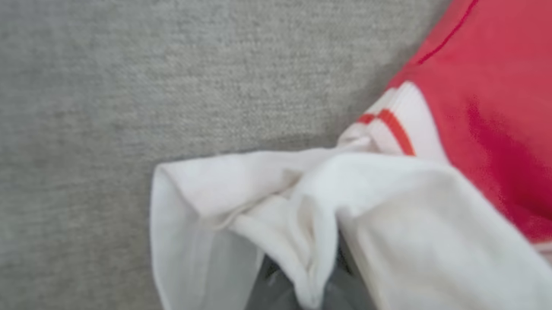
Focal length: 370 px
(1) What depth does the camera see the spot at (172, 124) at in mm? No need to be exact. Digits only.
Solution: 89
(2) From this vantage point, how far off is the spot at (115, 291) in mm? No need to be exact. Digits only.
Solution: 83
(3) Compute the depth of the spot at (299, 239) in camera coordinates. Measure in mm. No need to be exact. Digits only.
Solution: 74
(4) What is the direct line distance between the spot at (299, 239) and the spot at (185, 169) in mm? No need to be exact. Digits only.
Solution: 32
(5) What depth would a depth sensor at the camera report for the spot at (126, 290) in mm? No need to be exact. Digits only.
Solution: 83
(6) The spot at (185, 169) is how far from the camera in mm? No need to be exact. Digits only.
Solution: 87
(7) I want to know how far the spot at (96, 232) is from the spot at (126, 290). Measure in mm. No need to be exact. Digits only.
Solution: 15
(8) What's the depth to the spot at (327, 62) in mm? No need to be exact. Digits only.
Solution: 100
